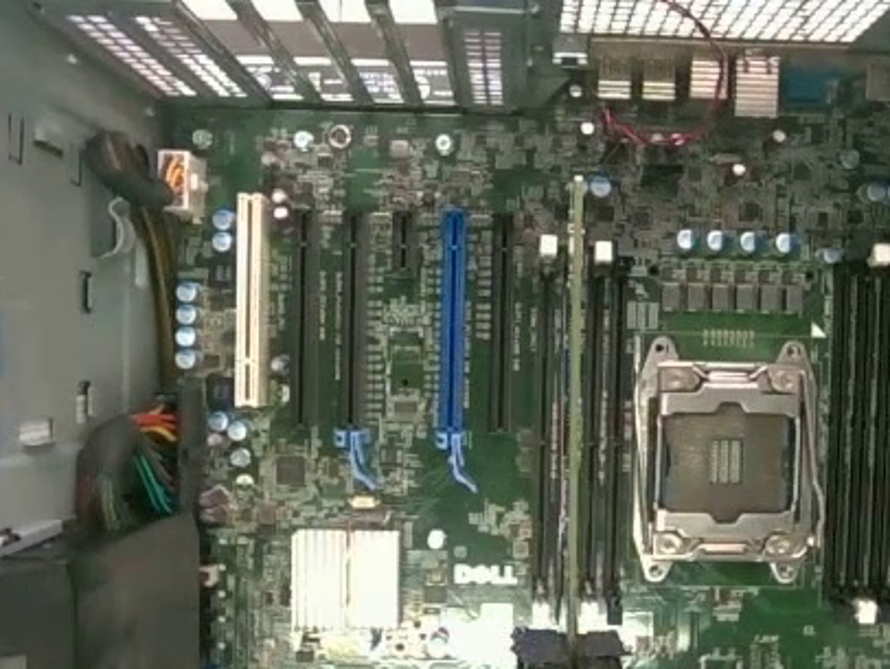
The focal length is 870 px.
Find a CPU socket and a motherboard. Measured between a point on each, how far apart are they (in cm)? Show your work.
CPU socket: at (726, 490), depth ≈ 36.3 cm
Motherboard: at (542, 369), depth ≈ 35.9 cm
Difference across the image ≈ 9.3 cm
Depth difference = 36.3 - 35.9 = 0.4 cm
Total distance = √(difference across the image² + depth difference²) = √(9.3² + 0.4²) = 9.3 cm
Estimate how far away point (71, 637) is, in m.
0.245
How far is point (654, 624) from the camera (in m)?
0.367
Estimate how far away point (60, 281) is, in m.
0.282
